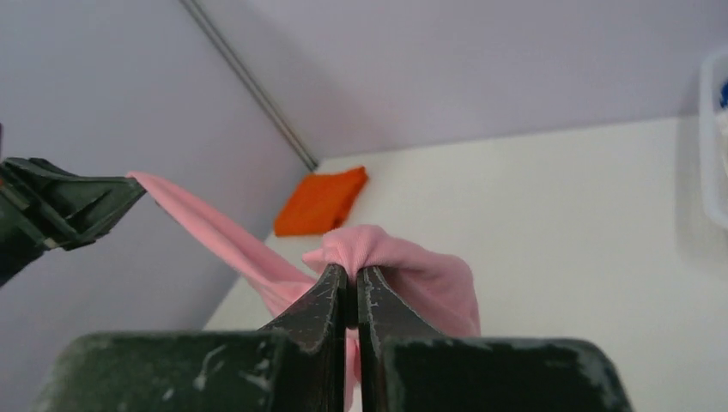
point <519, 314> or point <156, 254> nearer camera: Point <519, 314>.
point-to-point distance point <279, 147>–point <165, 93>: 13.6 in.
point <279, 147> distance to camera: 44.2 in.
